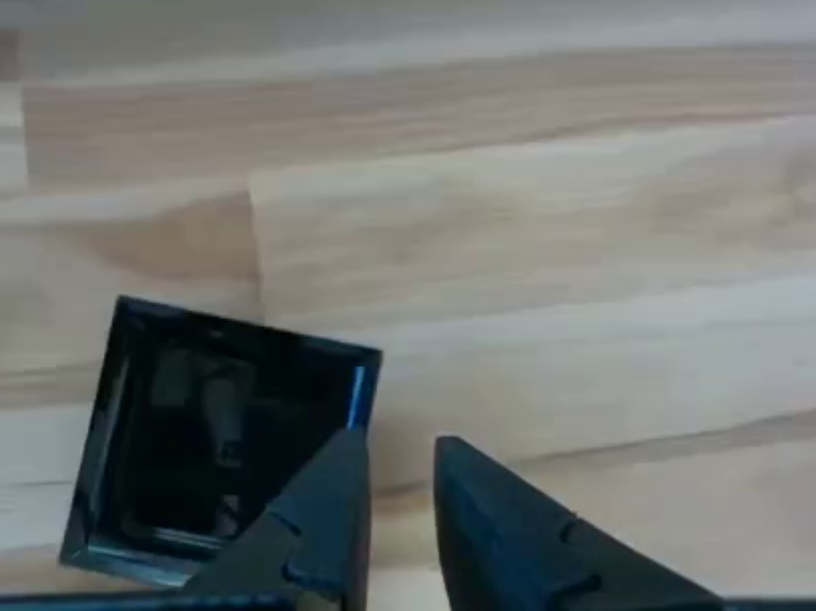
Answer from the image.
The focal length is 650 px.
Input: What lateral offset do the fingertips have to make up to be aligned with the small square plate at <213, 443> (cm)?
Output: 4.3 cm to the left
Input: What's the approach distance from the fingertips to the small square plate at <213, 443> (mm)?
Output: 42 mm
